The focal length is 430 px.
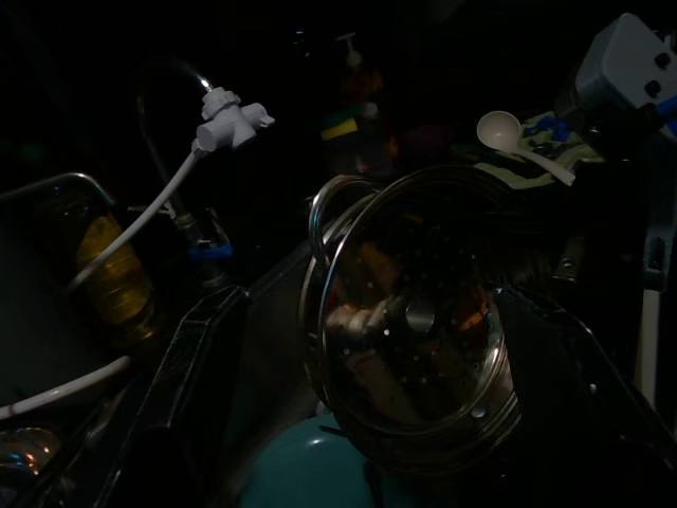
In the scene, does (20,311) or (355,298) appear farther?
(20,311)

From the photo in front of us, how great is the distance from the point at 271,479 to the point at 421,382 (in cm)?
36.6

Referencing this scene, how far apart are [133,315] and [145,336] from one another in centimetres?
3.0

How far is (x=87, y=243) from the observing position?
0.509m

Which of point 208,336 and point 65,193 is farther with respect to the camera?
point 65,193

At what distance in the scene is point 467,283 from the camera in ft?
0.845

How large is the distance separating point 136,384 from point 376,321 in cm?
17.5

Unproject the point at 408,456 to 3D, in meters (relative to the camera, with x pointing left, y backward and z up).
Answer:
(-0.033, -0.215, -0.103)

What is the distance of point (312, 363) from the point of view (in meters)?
0.205

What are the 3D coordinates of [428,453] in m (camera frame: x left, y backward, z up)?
(-0.044, -0.220, -0.104)

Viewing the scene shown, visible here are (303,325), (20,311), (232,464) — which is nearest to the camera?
(303,325)

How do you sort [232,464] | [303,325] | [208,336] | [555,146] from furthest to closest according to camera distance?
[555,146]
[232,464]
[303,325]
[208,336]

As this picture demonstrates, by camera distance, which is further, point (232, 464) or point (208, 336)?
point (232, 464)

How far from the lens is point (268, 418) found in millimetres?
586

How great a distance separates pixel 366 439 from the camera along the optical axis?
211mm

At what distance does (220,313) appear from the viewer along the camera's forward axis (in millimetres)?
86

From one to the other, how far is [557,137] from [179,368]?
762 millimetres

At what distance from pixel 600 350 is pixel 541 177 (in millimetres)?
622

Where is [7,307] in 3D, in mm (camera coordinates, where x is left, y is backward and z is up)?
(310, -390, -51)

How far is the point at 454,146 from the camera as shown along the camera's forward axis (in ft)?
2.622

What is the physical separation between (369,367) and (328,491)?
32.4 cm

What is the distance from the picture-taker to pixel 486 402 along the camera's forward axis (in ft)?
0.795

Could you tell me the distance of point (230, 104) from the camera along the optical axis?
17.41 inches
